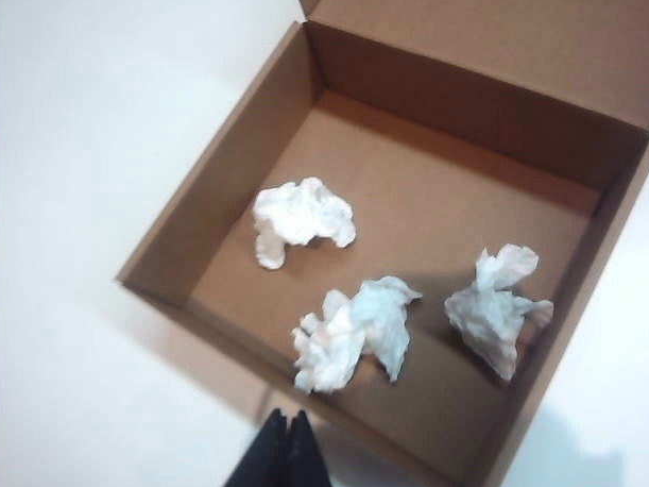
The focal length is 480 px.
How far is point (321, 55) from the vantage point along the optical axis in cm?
30.8

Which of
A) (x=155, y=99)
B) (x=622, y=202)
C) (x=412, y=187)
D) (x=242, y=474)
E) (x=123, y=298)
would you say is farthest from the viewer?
(x=155, y=99)

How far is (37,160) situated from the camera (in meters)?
0.385

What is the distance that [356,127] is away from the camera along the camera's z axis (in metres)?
0.323

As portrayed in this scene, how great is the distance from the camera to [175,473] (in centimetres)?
27.8

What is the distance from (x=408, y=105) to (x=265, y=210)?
11.2cm

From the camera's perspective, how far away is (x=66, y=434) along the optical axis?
0.991 feet

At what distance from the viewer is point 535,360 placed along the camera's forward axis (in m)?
0.215

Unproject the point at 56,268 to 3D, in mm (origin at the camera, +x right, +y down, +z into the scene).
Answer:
(-188, 18, 346)

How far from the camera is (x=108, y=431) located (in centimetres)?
29.6

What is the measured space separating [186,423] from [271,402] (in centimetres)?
5.3

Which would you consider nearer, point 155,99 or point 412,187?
point 412,187

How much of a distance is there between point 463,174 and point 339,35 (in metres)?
0.110

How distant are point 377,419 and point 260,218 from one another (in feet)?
0.417

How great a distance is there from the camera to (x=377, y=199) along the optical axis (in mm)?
301

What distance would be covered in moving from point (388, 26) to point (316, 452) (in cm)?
24.7

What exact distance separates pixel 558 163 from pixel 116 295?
0.287 m

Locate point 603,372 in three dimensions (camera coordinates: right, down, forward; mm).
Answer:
(141, 65, 243)

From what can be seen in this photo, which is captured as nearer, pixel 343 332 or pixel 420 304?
pixel 343 332

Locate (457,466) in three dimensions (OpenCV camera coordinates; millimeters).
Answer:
(66, 111, 241)

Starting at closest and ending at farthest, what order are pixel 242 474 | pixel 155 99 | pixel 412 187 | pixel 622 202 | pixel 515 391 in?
pixel 242 474
pixel 622 202
pixel 515 391
pixel 412 187
pixel 155 99

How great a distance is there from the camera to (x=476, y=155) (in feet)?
0.967

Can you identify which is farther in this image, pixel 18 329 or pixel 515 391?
pixel 18 329
